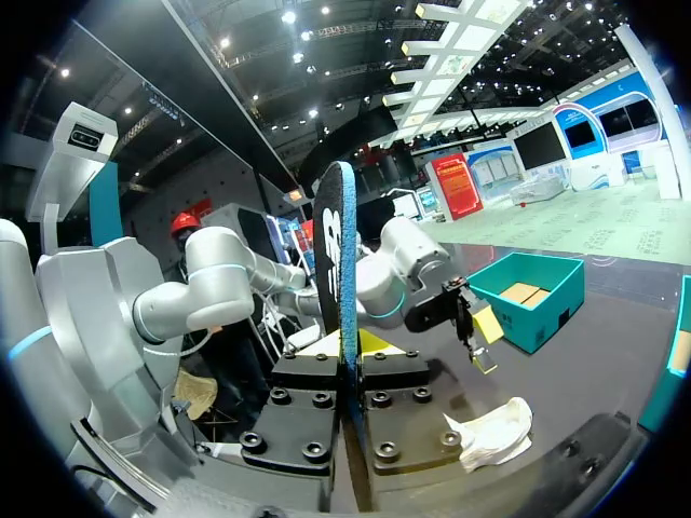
In the real scene, point x=187, y=110 and point x=419, y=76 are separated by 6.38 metres, point to point.
Point x=490, y=195 lies at roughly 6.41 metres from the camera.
The depth at point x=488, y=229 is 4.58 metres.
Measured from the camera, point x=384, y=185 is 7.58 metres away.
